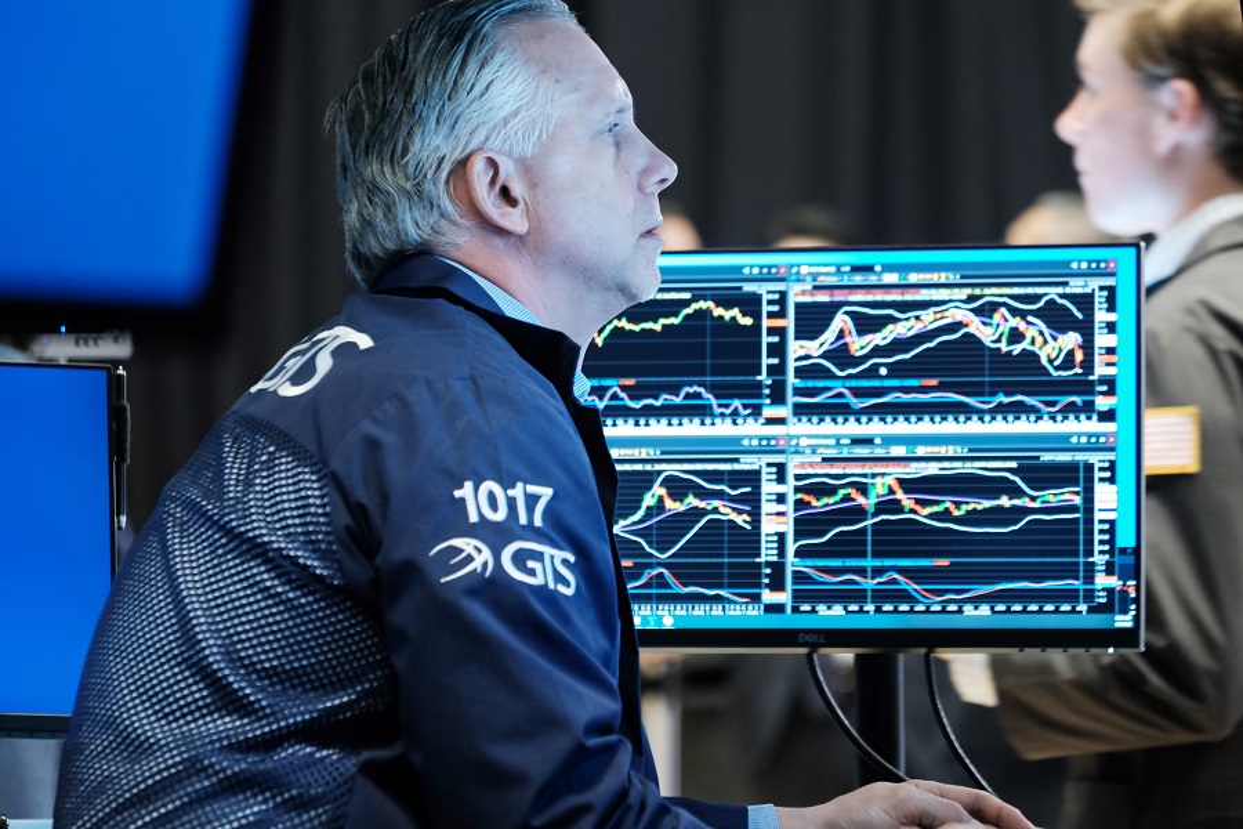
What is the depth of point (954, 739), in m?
6.69
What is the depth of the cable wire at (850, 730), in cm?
673.0
